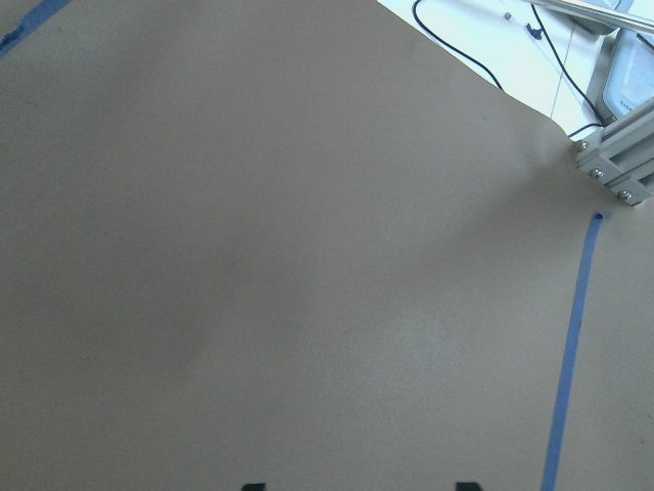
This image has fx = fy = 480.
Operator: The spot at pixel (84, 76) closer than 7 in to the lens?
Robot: No
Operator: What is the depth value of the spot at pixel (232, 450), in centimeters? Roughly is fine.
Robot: 23 cm
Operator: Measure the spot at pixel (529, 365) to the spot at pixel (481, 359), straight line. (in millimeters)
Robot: 39 mm
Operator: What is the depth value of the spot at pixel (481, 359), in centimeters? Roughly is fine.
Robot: 30 cm
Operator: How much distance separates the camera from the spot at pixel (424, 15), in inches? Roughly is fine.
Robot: 23 in
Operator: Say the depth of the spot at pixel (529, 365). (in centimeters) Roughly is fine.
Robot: 32 cm
